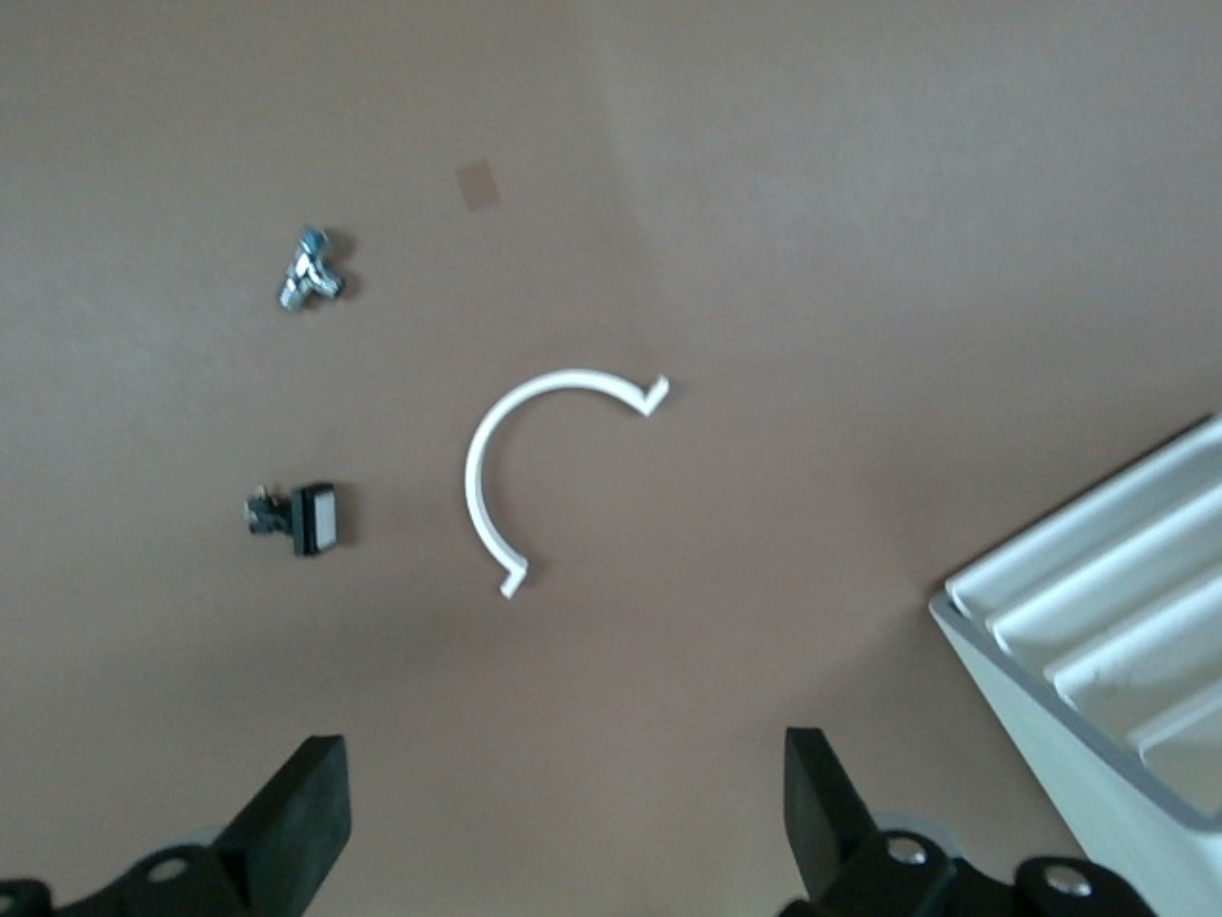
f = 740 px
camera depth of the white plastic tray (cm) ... 49.0
